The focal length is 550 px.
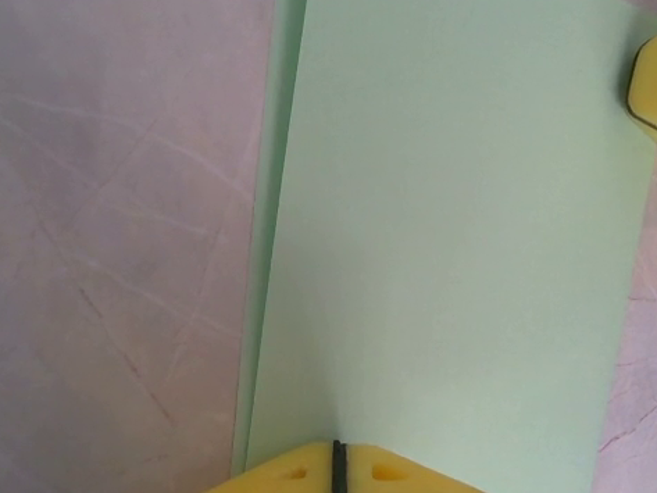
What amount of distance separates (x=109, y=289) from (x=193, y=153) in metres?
0.02

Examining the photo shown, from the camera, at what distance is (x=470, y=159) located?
0.10 meters

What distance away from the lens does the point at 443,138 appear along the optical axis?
0.304ft

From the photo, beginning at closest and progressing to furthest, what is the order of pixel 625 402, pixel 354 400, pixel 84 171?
pixel 84 171 → pixel 354 400 → pixel 625 402

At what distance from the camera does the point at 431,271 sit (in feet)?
0.32

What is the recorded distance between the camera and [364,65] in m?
0.08

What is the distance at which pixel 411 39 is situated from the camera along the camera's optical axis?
8.6cm

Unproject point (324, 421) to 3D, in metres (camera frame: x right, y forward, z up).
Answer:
(-0.001, 0.090, -0.029)

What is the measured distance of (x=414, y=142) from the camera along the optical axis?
89mm

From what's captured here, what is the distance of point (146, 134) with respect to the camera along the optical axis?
0.221 ft

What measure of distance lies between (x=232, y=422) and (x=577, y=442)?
0.10 meters

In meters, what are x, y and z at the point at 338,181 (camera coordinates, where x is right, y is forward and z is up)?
(0.002, 0.083, 0.010)

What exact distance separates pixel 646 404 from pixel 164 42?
157 mm

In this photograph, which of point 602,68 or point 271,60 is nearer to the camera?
point 271,60

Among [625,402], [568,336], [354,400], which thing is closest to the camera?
[354,400]

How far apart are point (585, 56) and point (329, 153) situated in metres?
0.06

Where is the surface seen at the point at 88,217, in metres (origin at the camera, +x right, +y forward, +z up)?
(-0.029, 0.065, 0.003)

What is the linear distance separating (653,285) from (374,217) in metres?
0.10

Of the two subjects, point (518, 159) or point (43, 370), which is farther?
point (518, 159)

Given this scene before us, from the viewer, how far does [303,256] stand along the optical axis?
0.08 m

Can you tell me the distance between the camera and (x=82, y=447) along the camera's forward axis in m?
0.07

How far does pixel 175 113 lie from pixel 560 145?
7.7cm

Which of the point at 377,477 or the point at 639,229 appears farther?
the point at 639,229
